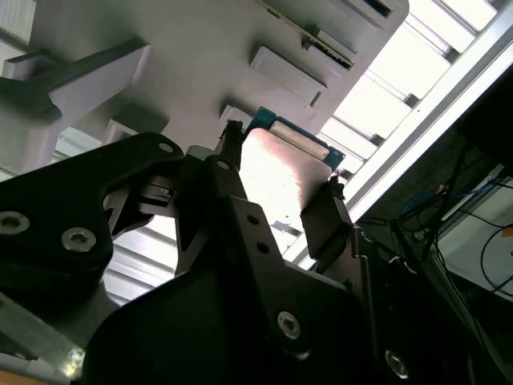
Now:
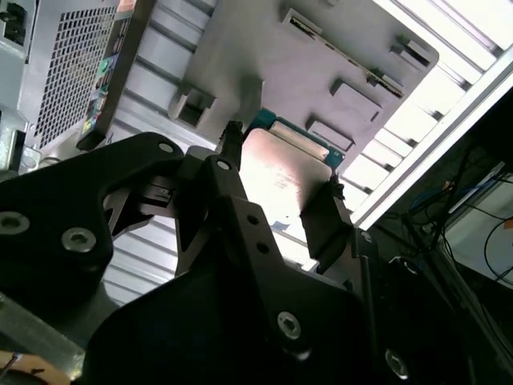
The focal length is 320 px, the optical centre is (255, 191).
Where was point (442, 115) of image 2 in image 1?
[418, 100]
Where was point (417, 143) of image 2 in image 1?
[384, 139]
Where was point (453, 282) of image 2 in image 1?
[445, 297]
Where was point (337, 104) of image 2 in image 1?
[263, 82]
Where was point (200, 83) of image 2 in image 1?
[60, 48]
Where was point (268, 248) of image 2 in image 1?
on the gripper
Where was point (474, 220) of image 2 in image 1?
[469, 227]
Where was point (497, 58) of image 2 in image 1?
[498, 12]
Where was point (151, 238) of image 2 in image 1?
hidden
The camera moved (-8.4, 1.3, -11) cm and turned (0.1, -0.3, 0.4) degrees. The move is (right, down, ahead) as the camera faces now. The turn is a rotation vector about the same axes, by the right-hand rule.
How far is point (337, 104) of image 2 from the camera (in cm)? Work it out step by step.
Same point in image 1: (263, 82)
Lens distortion: small
Corrected for the turn = (263, 82) rotated by (-0.1, 0.3, -0.4) degrees = (264, 83)
Disparity in x = 264 - 337 = -73 px
Pixels from centre = 264 - 255 = 9 px
Depth = (focal length * move right - pixels from centre * move ahead) / disparity = (320 * (-8.4) - 9 * (-11)) / (-73) = (-2688 - (-99)) / (-73) = -2589 / (-73) = 35.5 cm
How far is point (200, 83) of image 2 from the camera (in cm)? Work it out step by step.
Same point in image 1: (60, 48)
Lens distortion: small
Corrected for the turn = (60, 48) rotated by (-0.1, 0.3, -0.4) degrees = (61, 50)
Disparity in x = 61 - 200 = -139 px
Pixels from centre = 61 - 255 = -194 px
Depth = (focal length * move right - pixels from centre * move ahead) / disparity = (320 * (-8.4) - (-194) * (-11)) / (-139) = (-2688 - 2134) / (-139) = -4822 / (-139) = 34.7 cm
